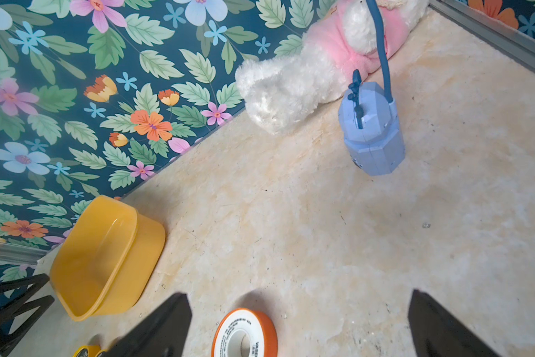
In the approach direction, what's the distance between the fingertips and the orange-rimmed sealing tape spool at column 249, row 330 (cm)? 8.9 cm
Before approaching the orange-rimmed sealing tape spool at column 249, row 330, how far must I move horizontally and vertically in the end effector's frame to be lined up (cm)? 4.7 cm to the left and 16.3 cm down
